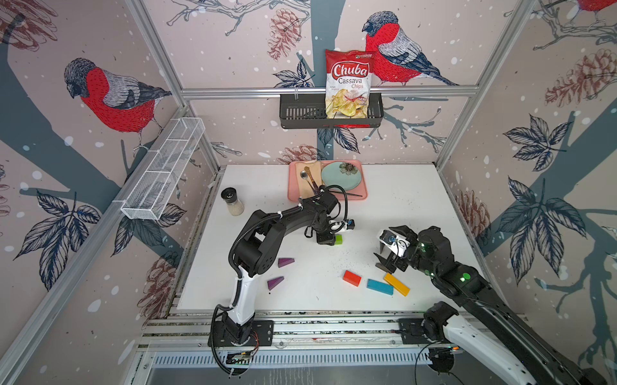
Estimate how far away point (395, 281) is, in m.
0.85
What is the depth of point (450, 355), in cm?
71.4
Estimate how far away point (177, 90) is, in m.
0.92
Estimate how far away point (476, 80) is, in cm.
92.2
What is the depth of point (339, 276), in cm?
86.5
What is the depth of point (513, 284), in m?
0.82
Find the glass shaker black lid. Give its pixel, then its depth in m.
(235, 207), 1.011 m
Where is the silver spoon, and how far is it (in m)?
(303, 174), 1.169 m
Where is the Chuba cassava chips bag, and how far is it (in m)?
(348, 82), 0.853 m
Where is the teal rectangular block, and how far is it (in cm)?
(385, 288), 83.5 cm
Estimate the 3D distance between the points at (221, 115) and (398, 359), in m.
1.12
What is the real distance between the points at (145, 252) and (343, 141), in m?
0.93
